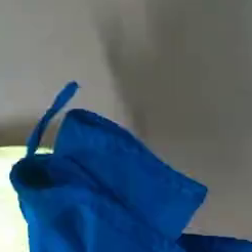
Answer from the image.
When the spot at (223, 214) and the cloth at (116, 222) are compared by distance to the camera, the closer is the cloth at (116, 222).
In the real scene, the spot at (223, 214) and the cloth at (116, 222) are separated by 18 centimeters, point to point.
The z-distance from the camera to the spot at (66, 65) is 24 centimeters.
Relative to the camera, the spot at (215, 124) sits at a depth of 26 centimeters.
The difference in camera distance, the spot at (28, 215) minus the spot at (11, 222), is -14 centimeters.
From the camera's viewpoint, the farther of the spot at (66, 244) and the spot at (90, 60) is the spot at (90, 60).
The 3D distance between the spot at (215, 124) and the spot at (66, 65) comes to 10 centimeters.
